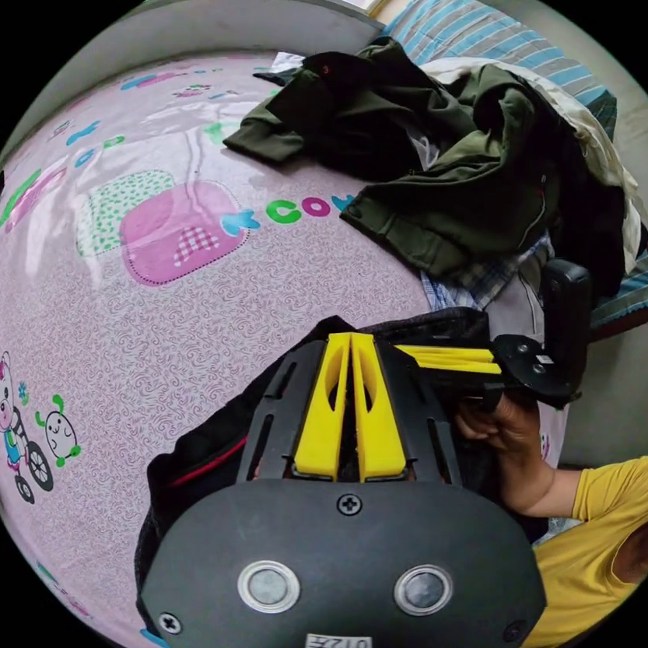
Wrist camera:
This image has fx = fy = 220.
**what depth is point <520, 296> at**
24 cm, roughly.

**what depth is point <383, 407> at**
8 cm, roughly.

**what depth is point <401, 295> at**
23 cm, roughly.

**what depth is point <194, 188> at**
19 cm, roughly.

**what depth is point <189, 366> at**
14 cm, roughly.

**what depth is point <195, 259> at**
17 cm, roughly.

